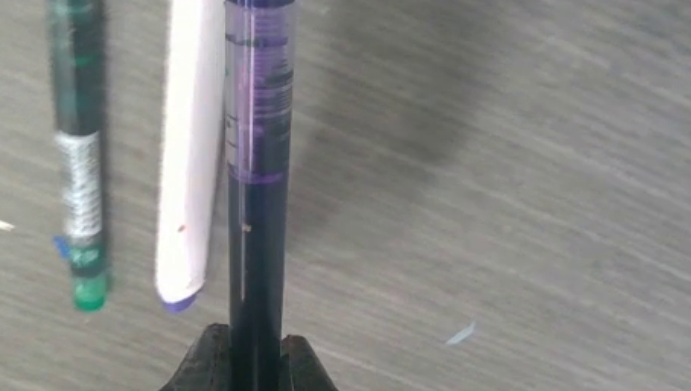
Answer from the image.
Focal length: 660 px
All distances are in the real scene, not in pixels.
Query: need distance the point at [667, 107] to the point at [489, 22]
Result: 41 mm
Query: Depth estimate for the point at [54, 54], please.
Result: 135 mm
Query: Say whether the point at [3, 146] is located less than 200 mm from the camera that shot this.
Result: Yes
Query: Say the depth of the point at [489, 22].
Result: 135 mm
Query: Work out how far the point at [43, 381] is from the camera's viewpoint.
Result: 214 mm
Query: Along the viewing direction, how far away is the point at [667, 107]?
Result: 143 mm
